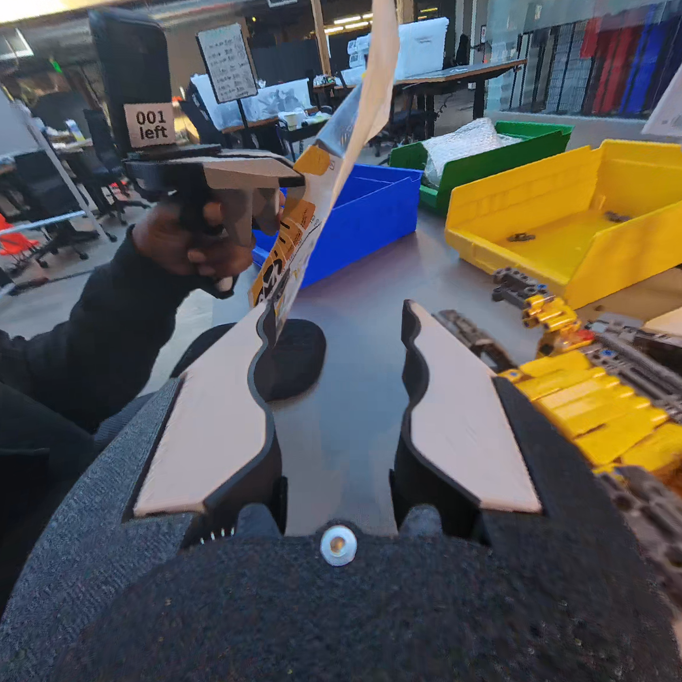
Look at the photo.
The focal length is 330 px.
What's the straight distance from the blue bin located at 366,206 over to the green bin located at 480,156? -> ~0.25 m
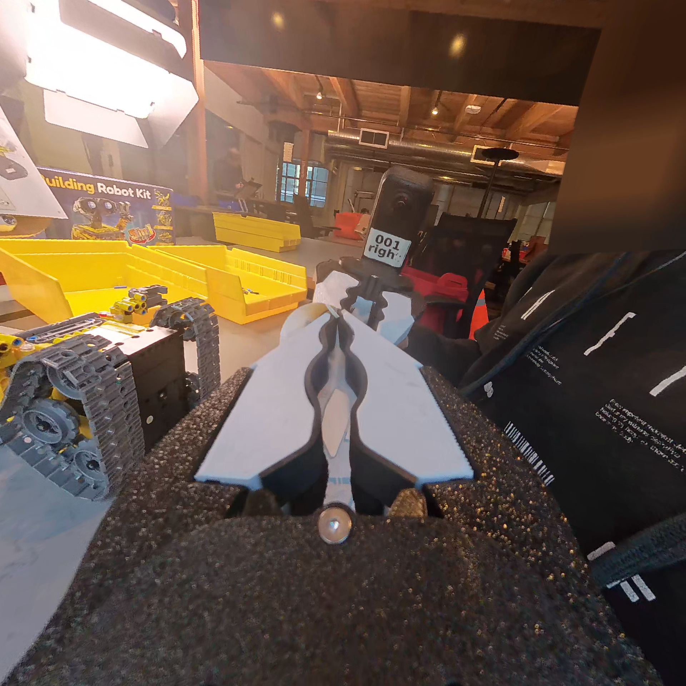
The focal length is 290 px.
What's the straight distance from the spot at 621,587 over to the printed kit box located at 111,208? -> ~0.92 m
